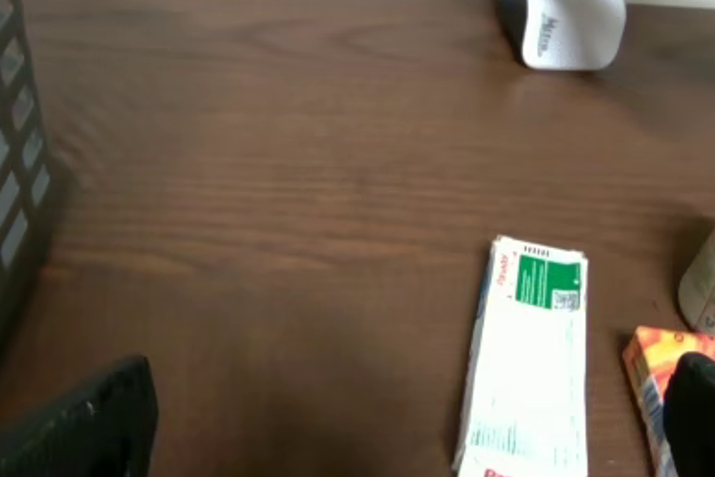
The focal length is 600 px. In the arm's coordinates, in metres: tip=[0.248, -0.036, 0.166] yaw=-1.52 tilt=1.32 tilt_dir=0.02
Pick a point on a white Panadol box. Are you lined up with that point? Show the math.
White Panadol box: at (523, 428)
Going straight down, the gripper lands: below the image
Offset right in the image: about 0.069 m
Offset up in the image: about 0.074 m
Image right, in the arm's axes = (cos(yaw), sin(yaw)) = (cos(-1.52), sin(-1.52)) = (0.051, -0.999)
Image up, in the arm's axes = (-sin(yaw), cos(yaw)) = (0.999, 0.051)
Move = offset right * image right + offset up * image up = 0.069 * (0.051, -0.999) + 0.074 * (0.999, 0.051) = (0.077, -0.065) m
New position = tip + move = (0.248, -0.036) + (0.077, -0.065) = (0.325, -0.101) m
Length of the move = sqrt(0.077^2 + (-0.065)^2) = 0.101 m
Lined up (within 0.02 m)? 0.101 >= 0.02, so no
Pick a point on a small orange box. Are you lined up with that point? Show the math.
Small orange box: at (658, 346)
Going straight down, the gripper lands: below the image
Offset right in the image: about 0.139 m
Offset up in the image: about 0.115 m
Image right, in the arm's axes = (cos(yaw), sin(yaw)) = (cos(-1.52), sin(-1.52)) = (0.051, -0.999)
Image up, in the arm's axes = (-sin(yaw), cos(yaw)) = (0.999, 0.051)
Move = offset right * image right + offset up * image up = 0.139 * (0.051, -0.999) + 0.115 * (0.999, 0.051) = (0.122, -0.133) m
New position = tip + move = (0.248, -0.036) + (0.122, -0.133) = (0.370, -0.169) m
Length of the move = sqrt(0.122^2 + (-0.133)^2) = 0.180 m
Lined up (within 0.02 m)? 0.180 >= 0.02, so no
